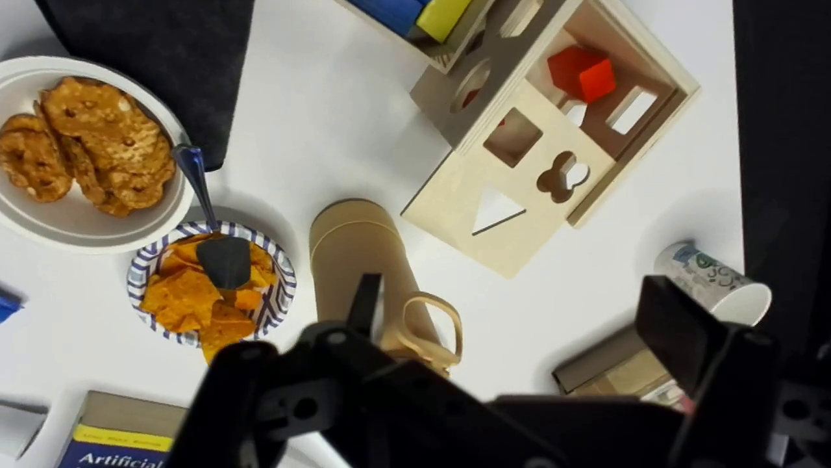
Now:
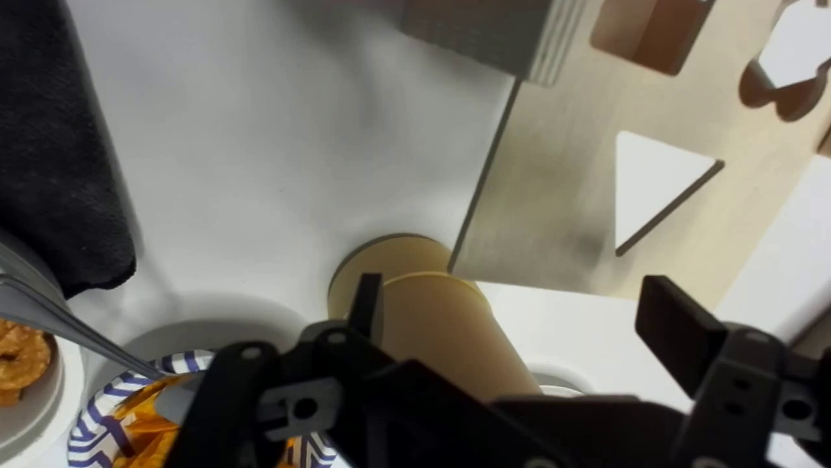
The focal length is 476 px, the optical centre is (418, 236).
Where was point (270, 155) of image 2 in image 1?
[317, 132]
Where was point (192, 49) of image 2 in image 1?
[302, 66]
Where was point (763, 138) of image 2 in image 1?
[544, 205]
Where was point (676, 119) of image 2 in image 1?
[509, 185]
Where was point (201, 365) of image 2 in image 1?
[236, 233]
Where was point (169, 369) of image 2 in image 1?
[218, 228]
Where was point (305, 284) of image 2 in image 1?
[303, 210]
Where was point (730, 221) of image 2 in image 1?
[523, 238]
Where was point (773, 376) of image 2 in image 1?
on the gripper
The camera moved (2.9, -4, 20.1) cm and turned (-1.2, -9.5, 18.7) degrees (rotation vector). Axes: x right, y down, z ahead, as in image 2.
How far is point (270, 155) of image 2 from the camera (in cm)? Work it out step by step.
Match in image 1: (317, 132)
Lens distortion: small
Corrected for the turn = (317, 132) rotated by (1.2, 9.5, -18.7) degrees = (367, 149)
Disparity in x = 367 − 270 = 97 px
Pixels from centre = 367 − 418 = -51 px
Depth = (focal length × move right − pixels from centre × move ahead) ÷ disparity = (476 × 2.9 − (-51) × 20.1) ÷ 97 = (1380.4 − (-1025.1)) ÷ 97 = 2405.5 ÷ 97 = 24.8 cm
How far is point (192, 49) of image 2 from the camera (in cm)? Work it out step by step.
Match in image 1: (302, 66)
Lens distortion: small
Corrected for the turn = (302, 66) rotated by (1.2, 9.5, -18.7) degrees = (333, 93)
Disparity in x = 333 − 192 = 141 px
Pixels from centre = 333 − 418 = -85 px
Depth = (focal length × move right − pixels from centre × move ahead) ÷ disparity = (476 × 2.9 − (-85) × 20.1) ÷ 141 = (1380.4 − (-1708.5)) ÷ 141 = 3088.9 ÷ 141 = 21.9 cm
